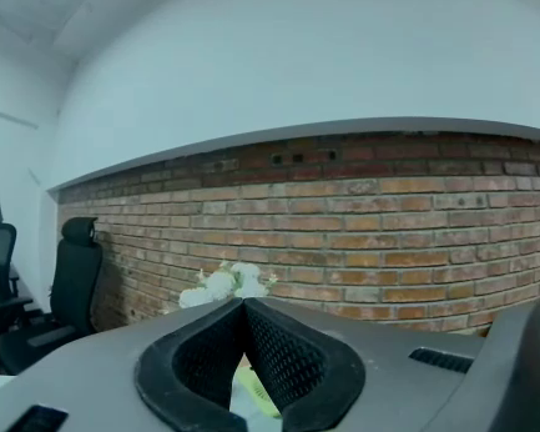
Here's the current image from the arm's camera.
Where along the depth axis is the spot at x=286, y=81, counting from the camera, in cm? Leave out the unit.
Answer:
53.5
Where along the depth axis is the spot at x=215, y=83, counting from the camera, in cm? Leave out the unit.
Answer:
60.7
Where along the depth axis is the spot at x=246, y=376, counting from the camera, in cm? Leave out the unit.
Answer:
36.8
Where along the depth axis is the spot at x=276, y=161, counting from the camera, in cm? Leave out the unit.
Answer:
68.2
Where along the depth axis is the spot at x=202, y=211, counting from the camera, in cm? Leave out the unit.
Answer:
75.4
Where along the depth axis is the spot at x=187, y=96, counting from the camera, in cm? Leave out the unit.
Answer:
63.8
